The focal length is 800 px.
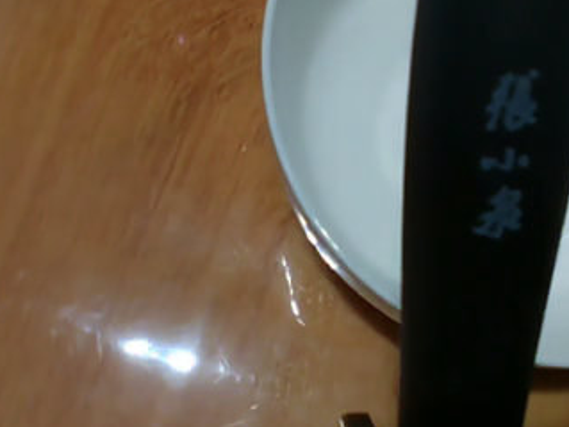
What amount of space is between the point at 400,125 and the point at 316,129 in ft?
0.133

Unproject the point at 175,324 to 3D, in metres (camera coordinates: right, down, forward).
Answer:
(-0.042, 0.043, 0.309)

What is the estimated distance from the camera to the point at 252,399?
0.303 m

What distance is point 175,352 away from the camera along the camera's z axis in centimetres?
30.7

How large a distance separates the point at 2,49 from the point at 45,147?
46 mm

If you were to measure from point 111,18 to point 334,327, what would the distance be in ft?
0.515

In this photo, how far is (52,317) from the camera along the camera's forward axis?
309 millimetres

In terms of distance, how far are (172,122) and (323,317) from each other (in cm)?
10.0

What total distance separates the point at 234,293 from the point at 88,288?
0.057 m

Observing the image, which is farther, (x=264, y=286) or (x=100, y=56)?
(x=100, y=56)

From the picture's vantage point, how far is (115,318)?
309 mm

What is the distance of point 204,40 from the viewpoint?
0.337 metres

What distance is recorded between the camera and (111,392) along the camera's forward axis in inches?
11.93

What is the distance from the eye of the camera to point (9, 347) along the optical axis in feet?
1.005

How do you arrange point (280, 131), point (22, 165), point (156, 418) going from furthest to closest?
point (22, 165) > point (156, 418) > point (280, 131)

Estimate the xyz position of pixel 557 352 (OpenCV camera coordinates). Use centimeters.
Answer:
(8.1, 4.1, 23.9)

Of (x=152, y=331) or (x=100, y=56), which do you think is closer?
(x=152, y=331)

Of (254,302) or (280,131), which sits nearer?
(280,131)

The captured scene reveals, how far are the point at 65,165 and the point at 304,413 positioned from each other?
0.447ft

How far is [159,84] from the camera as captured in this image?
0.332m

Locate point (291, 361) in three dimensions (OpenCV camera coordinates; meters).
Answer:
(0.003, 0.057, 0.307)

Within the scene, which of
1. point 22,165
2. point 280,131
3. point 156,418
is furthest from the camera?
point 22,165

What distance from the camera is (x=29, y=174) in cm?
32.2
